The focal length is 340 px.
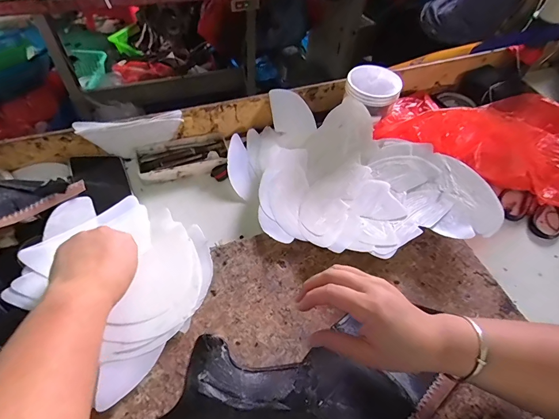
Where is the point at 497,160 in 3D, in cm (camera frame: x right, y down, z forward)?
(33.8, -7.6, 53.8)

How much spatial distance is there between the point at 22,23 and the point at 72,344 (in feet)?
5.44

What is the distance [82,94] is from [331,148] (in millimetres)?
1410

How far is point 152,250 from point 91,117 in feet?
4.65

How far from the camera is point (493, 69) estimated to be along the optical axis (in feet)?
2.31

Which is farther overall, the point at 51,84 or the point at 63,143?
the point at 51,84

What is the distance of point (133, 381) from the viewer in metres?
0.35

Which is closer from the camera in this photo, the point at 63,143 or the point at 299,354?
the point at 299,354

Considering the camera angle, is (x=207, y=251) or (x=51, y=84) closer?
(x=207, y=251)

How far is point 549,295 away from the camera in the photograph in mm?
477

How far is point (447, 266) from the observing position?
17.95 inches

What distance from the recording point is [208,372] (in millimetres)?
300

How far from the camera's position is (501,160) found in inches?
21.18

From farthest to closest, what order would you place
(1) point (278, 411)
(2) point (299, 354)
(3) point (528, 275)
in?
1. (3) point (528, 275)
2. (2) point (299, 354)
3. (1) point (278, 411)

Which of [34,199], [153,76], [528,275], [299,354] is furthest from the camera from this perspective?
[153,76]

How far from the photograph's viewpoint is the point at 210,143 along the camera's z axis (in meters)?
0.60

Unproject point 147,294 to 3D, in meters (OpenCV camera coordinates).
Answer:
(-0.156, 0.100, 0.401)

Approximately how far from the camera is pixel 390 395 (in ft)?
1.13

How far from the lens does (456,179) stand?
1.607ft

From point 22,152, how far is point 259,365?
466mm

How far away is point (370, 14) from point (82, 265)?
8.052 feet

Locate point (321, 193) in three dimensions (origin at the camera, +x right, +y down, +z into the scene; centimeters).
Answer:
(6.2, -2.4, 51.1)

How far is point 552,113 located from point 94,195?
797mm
